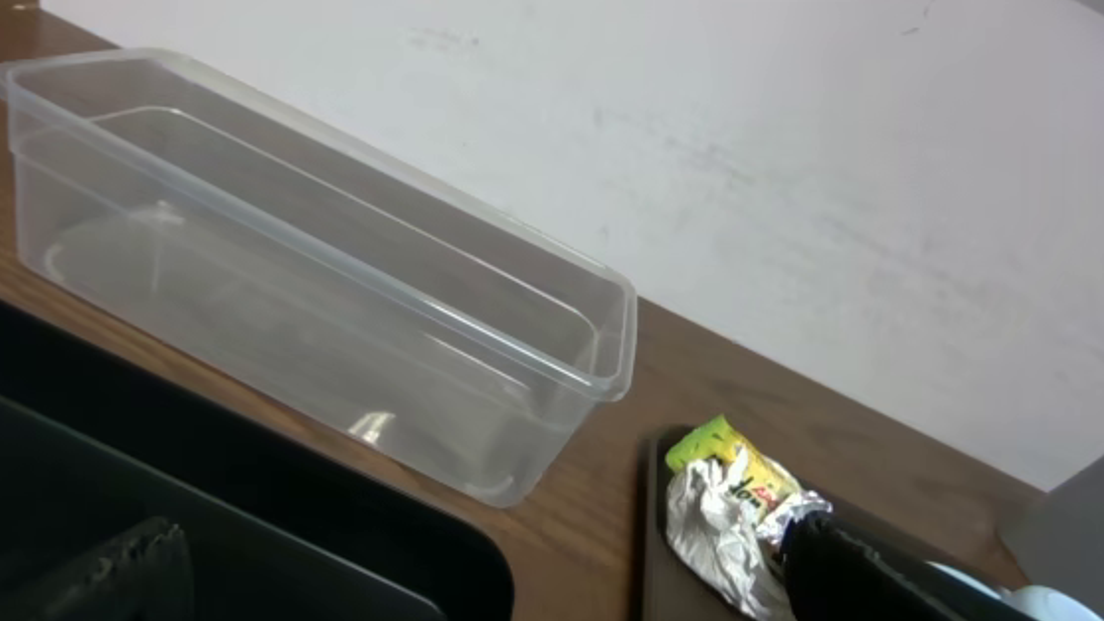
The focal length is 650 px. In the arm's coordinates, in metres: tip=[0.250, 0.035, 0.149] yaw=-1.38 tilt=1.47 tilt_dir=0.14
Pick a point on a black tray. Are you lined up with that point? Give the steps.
Black tray: pixel (10, 426)
Spot straight below the gripper: below the picture
Offset right in the picture ≈ -0.133 m
Offset up in the picture ≈ 0.127 m
Picture right, in the arm's axes = (cos(yaw), sin(yaw)) = (cos(-1.38), sin(-1.38)) = (0.190, -0.982)
Picture up, in the arm's axes = (-sin(yaw), cos(yaw)) = (0.982, 0.190)
Move = offset right · picture right + offset up · picture up = -0.133 · (0.190, -0.982) + 0.127 · (0.982, 0.190) = (0.099, 0.155) m
New position = tip + move = (0.250, 0.035) + (0.099, 0.155) = (0.349, 0.190) m
Distance to move = √(0.099² + 0.155²) = 0.184 m
Lined up (within 0.02 m)? 0.184 ≥ 0.02, so no
